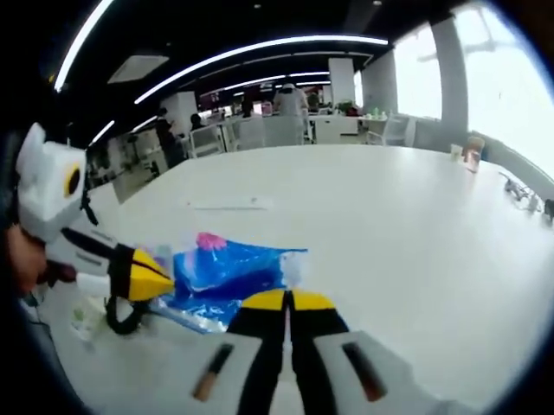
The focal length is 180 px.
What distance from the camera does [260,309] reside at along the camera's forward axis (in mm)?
84

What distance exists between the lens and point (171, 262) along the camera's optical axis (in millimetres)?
253

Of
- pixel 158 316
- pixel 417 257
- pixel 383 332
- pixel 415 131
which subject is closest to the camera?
pixel 383 332

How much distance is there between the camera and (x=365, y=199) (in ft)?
1.228

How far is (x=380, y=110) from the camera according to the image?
8.845 feet

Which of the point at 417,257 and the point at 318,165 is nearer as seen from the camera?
the point at 417,257

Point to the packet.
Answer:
(230, 274)

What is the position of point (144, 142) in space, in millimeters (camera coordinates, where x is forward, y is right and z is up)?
(3836, -4125, 2010)

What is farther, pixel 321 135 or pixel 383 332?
pixel 321 135

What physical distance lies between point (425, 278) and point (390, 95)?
4593 millimetres

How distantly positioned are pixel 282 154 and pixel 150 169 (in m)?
4.664

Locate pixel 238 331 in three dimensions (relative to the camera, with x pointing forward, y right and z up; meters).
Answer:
(0.063, -0.020, -0.052)

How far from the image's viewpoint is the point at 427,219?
28.4cm

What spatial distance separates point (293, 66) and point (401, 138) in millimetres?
4172

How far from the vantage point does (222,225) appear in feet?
1.163

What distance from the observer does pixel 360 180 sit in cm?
46.1

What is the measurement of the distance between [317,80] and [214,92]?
3.252 m

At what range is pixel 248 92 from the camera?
2.689m
